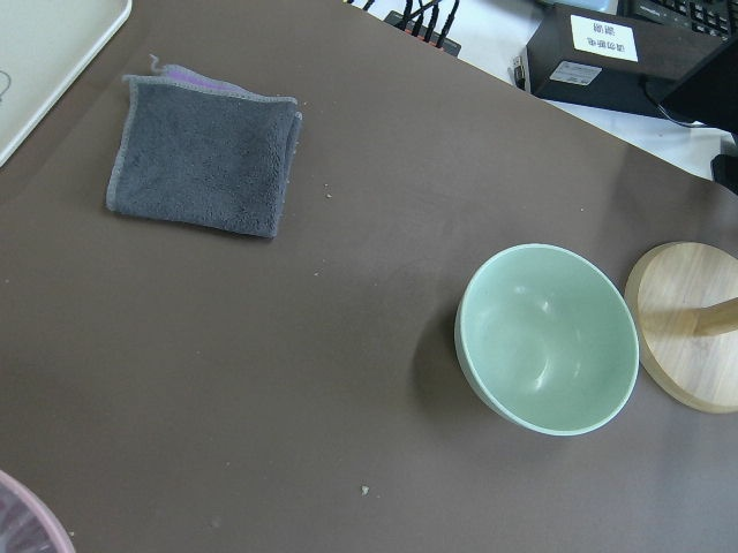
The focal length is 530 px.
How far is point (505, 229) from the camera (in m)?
0.453
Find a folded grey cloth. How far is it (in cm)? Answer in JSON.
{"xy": [206, 161], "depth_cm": 40.5}
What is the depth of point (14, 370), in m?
0.339
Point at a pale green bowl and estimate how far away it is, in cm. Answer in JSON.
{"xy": [547, 339], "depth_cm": 41.3}
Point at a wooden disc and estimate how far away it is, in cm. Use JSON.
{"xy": [692, 334], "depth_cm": 44.7}
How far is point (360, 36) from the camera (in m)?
0.488
